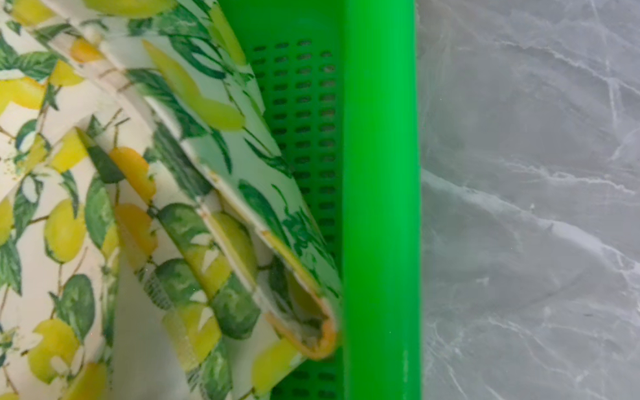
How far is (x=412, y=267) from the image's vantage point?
86mm

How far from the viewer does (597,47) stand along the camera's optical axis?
0.161 meters

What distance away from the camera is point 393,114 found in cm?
8.8

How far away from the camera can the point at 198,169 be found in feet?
0.371

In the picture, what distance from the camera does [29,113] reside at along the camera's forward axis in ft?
0.523

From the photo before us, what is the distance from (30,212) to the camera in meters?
0.137

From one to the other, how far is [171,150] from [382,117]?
56mm

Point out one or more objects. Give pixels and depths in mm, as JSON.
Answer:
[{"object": "lemon skirt", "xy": [22, 238], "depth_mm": 138}]

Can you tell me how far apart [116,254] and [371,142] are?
0.235 feet

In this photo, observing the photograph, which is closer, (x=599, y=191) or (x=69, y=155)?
(x=69, y=155)

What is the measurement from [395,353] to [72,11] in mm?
121

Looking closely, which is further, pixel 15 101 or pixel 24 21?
pixel 15 101

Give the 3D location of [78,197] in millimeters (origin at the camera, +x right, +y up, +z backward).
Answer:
(-65, 1, -126)

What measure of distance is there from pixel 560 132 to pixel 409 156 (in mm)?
109

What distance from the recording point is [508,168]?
169 millimetres

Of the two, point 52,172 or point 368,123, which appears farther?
point 52,172

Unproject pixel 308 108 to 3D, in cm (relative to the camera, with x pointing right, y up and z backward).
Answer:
(-0.4, 3.8, -19.0)

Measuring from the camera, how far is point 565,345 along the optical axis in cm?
15.6
